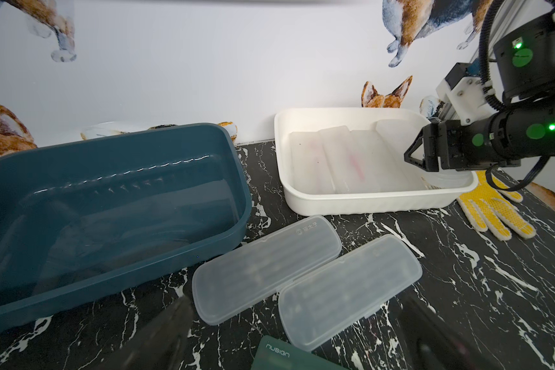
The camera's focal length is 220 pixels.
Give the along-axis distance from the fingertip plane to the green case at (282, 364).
2.4 inches
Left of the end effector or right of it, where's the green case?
Left
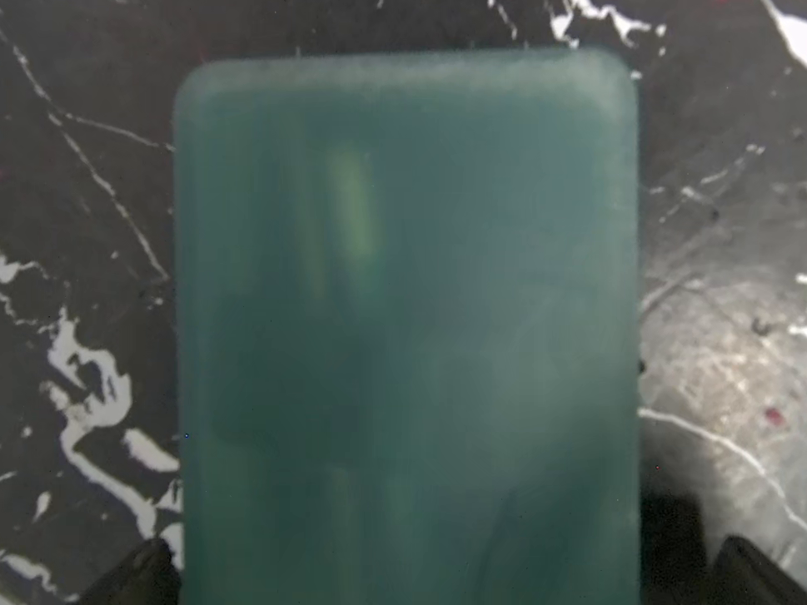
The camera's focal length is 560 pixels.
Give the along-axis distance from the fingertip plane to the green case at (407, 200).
0.3 inches
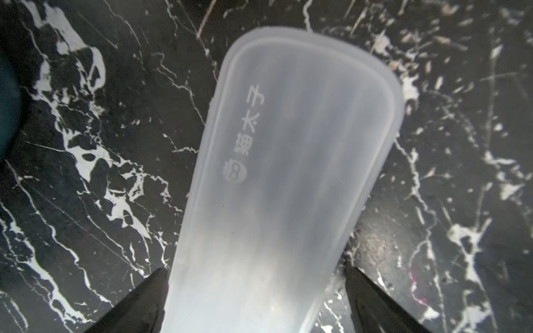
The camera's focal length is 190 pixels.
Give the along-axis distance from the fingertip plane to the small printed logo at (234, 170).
1.1 inches
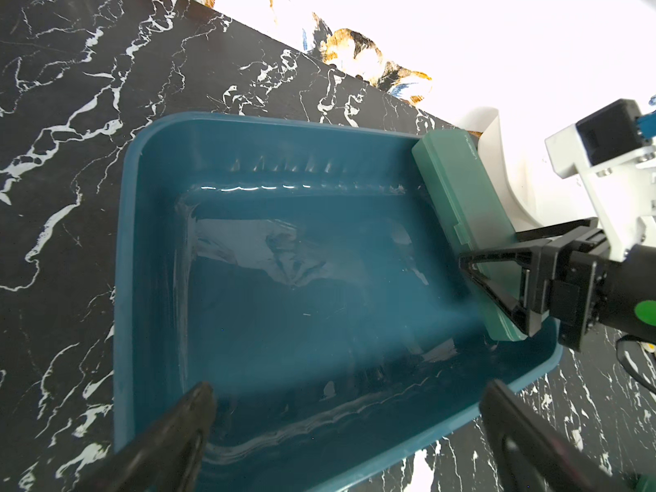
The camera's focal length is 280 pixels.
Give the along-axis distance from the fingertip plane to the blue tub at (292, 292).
5.6 inches
